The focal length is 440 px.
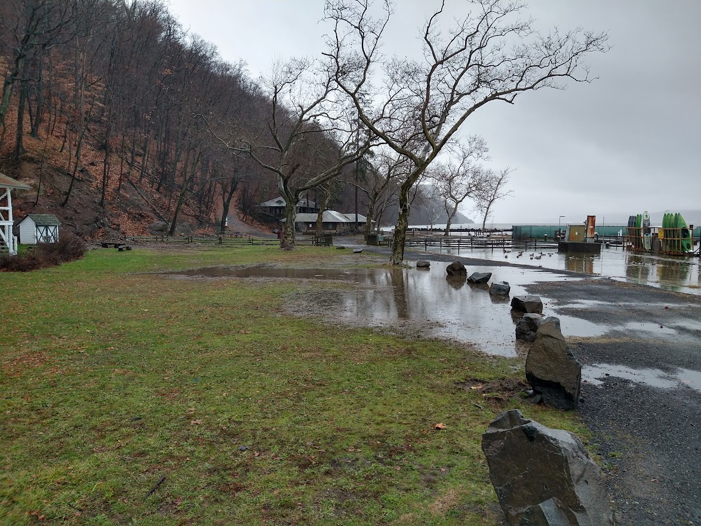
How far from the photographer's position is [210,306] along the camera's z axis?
11.6 metres

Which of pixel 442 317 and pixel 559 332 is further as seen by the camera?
pixel 442 317

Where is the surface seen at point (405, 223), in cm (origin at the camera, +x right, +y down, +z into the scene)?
(296, -212, 2364)

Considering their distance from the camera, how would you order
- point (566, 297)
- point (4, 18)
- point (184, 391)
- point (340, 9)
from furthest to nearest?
point (4, 18)
point (340, 9)
point (566, 297)
point (184, 391)

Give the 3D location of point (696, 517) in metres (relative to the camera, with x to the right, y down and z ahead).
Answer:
(2.74, 2.01, 3.45)

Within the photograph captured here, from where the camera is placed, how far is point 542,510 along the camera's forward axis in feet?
8.79

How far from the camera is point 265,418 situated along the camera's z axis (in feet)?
16.5

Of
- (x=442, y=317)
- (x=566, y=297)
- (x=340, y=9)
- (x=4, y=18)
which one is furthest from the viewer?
(x=4, y=18)

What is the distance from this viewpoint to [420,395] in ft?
19.2

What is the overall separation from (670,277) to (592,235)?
2577cm

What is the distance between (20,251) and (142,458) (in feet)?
76.6

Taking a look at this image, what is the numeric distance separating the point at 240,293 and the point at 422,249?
2847 cm

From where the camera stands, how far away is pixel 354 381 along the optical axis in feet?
20.8

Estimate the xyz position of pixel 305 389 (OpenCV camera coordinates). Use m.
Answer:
(-0.62, 1.73, 5.96)

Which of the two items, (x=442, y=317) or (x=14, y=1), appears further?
(x=14, y=1)

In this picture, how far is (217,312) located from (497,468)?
8.84 meters

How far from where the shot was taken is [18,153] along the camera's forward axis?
32.7m

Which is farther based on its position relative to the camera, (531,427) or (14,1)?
(14,1)

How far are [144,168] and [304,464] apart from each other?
52.3m

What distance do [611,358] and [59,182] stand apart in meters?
39.7

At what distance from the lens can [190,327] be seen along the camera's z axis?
9.30 metres

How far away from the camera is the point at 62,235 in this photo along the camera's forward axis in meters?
23.2

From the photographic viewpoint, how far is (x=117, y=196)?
136ft
